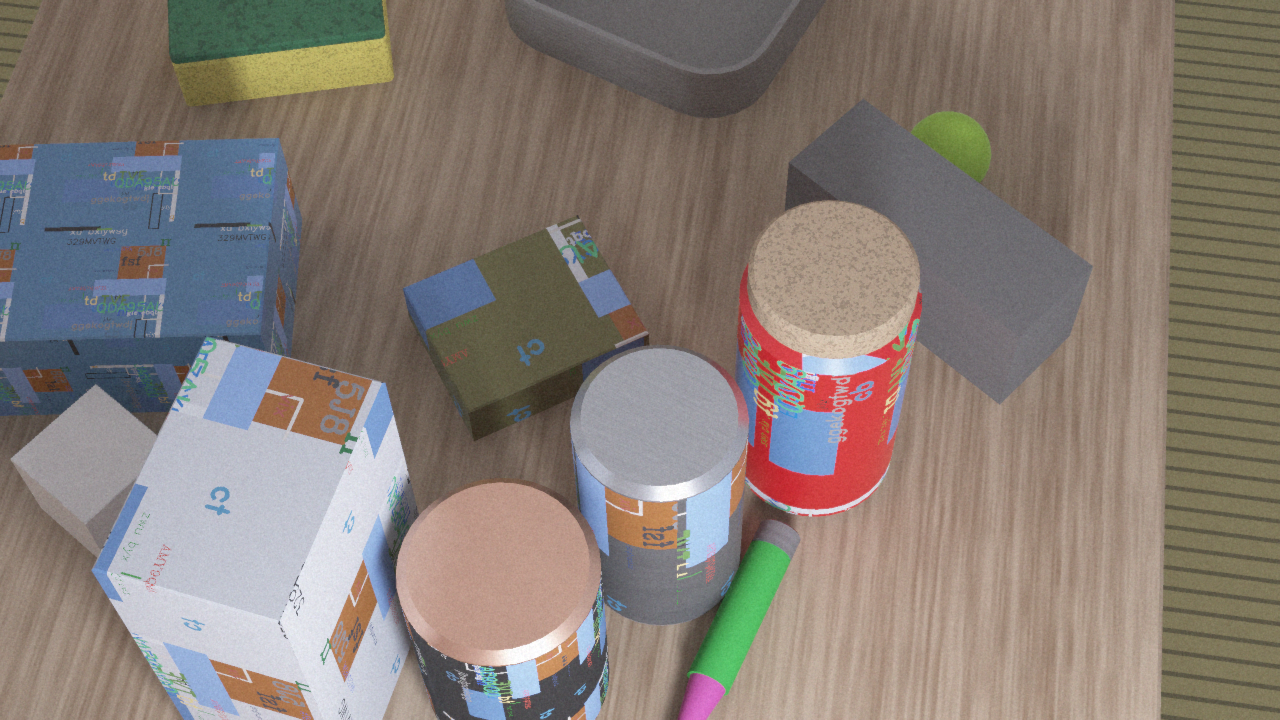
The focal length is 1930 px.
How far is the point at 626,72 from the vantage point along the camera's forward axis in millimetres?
931

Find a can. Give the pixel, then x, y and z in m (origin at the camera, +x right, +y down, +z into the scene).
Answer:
[662,479], at (0.008, 0.043, 0.696)

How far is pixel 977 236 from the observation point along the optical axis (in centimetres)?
82.6

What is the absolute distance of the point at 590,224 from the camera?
0.902 m

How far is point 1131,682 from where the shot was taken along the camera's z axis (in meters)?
0.782

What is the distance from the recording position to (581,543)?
697 mm

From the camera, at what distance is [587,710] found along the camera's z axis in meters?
0.755

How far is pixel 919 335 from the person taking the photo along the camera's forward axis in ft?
2.828

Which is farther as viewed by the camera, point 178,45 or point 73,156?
point 178,45

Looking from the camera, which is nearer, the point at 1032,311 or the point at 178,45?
the point at 1032,311

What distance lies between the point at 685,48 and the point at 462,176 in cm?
13.0

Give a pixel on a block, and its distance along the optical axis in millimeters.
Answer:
(961,245), 824 millimeters

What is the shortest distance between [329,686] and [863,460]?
0.766 feet

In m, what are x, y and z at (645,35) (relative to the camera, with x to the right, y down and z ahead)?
(0.003, -0.161, 0.956)

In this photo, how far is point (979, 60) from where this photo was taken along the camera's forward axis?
948 mm

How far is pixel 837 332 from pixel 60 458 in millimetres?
325

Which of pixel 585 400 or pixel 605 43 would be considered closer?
pixel 585 400

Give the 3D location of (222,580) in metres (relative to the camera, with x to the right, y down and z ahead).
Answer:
(-0.136, 0.072, 0.629)

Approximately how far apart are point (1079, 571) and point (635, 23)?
351 mm
